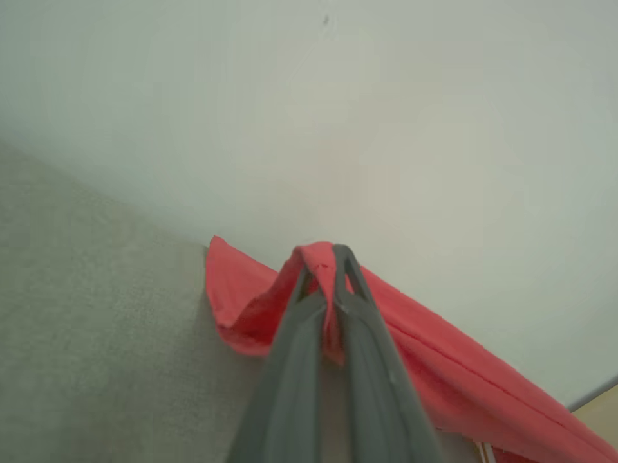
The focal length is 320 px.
Between the point at x=183, y=430 and the point at x=346, y=15, the one lying at greater depth is the point at x=346, y=15.
As for the point at x=333, y=102 and the point at x=517, y=159, the farther away is the point at x=517, y=159.
A string stretched from the point at x=410, y=249 to the point at x=346, y=15 would measure 36.4 centimetres.
The point at x=330, y=72 appears at a camera distance of 39.8 centimetres.
The nearer to the camera, of the point at x=416, y=118 and the point at x=410, y=249, is the point at x=416, y=118.
The straight-line distance between the point at x=333, y=102 and the point at x=183, y=430 is 39.0 centimetres.
A straight line from the point at x=517, y=159 to the point at x=416, y=118 would be 19.4 centimetres long.
